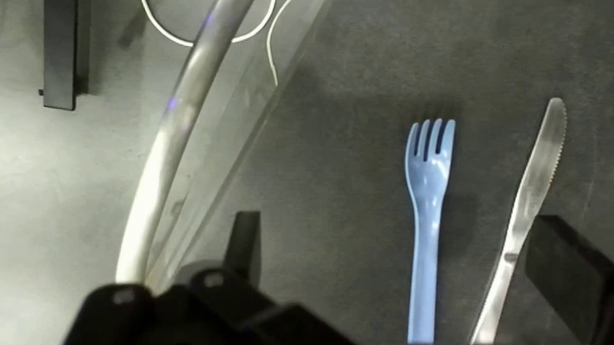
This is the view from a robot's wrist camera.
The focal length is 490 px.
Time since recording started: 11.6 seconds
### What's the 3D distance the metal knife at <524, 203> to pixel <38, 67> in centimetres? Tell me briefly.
distance from the metal knife at <524, 203> to pixel <38, 67> is roughly 120.6 cm

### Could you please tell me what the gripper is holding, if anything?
The gripper does not appear to be holding anything.

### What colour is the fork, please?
The fork is light blue.

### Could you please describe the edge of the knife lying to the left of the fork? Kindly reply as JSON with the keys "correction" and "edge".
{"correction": "The knife is to the right of the fork, not to the left.", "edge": "serrated"}

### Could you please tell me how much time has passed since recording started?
11.6 seconds have passed since recording started.

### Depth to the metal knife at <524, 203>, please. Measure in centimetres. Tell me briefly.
In this image, the depth of the metal knife at <524, 203> is roughly 30.5 cm.

